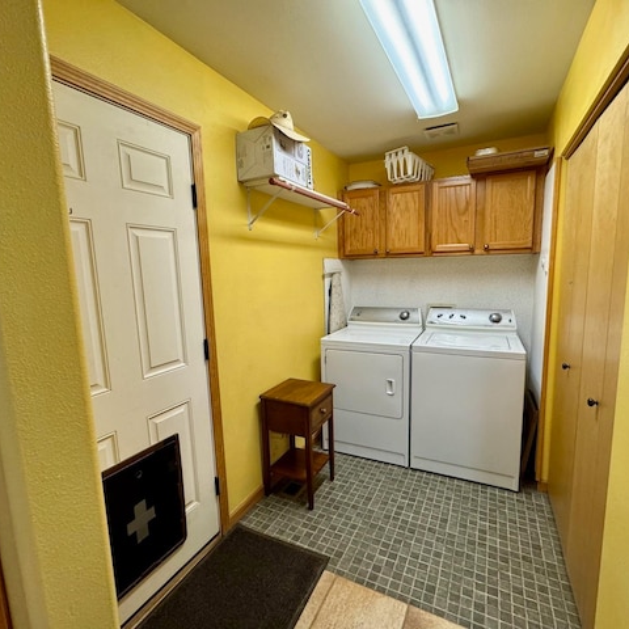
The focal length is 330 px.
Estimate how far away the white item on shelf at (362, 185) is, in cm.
295.3
